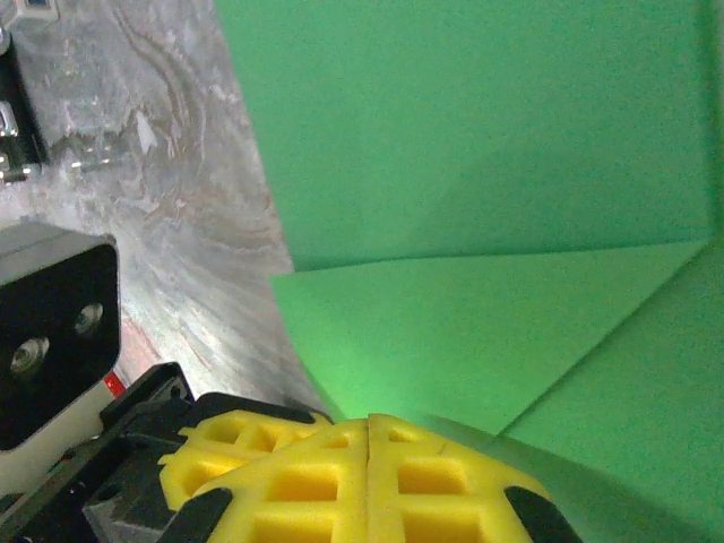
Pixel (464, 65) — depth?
73 mm
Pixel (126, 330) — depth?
362 mm
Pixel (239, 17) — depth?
115 mm
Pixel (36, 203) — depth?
549 mm
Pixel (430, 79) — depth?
78 mm
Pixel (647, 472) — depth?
70 mm
